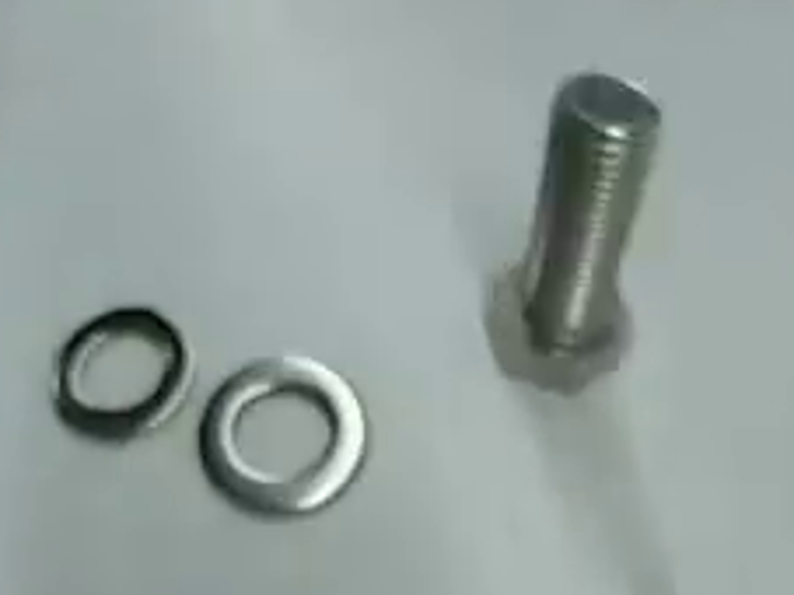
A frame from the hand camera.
Before I do anything, I need to know how wide the small washer at pixel column 281, row 495 is. Round it.
Answer:
0.04 m
